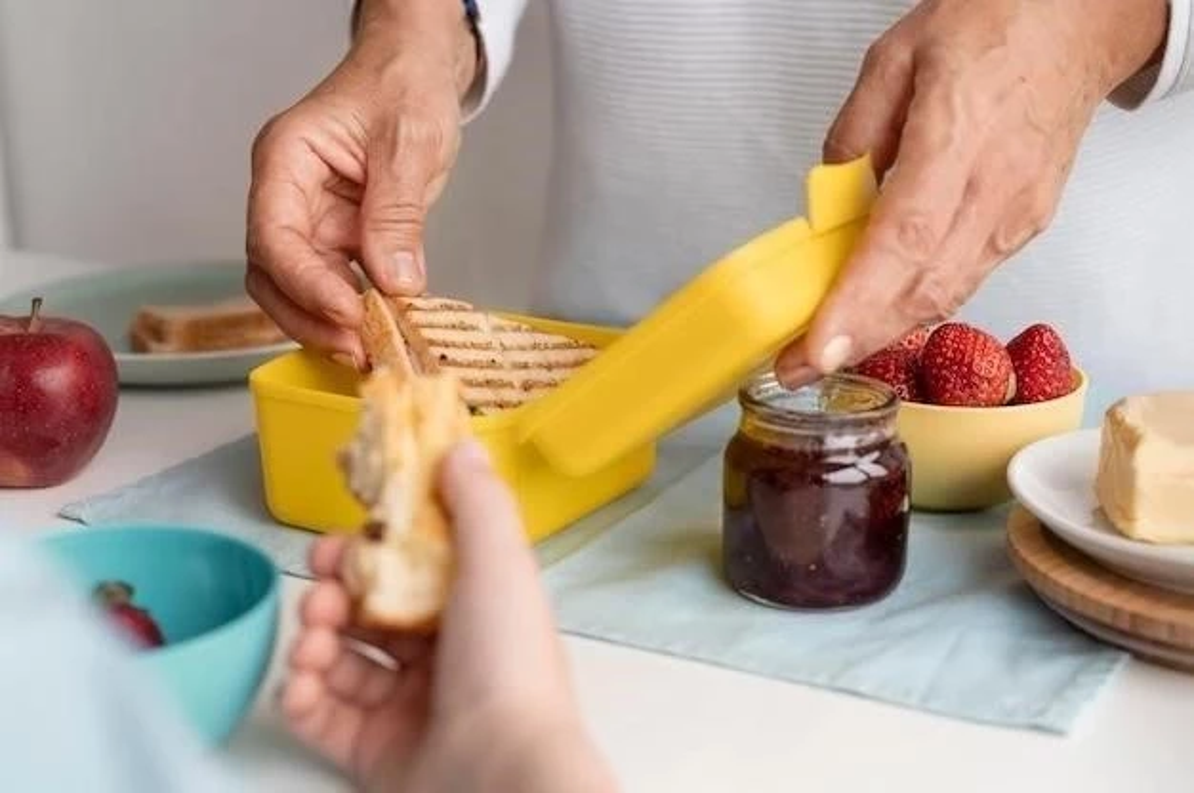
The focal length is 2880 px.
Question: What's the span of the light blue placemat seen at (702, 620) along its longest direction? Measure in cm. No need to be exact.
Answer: 42cm

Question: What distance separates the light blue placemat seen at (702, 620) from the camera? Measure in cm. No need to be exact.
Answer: 113cm

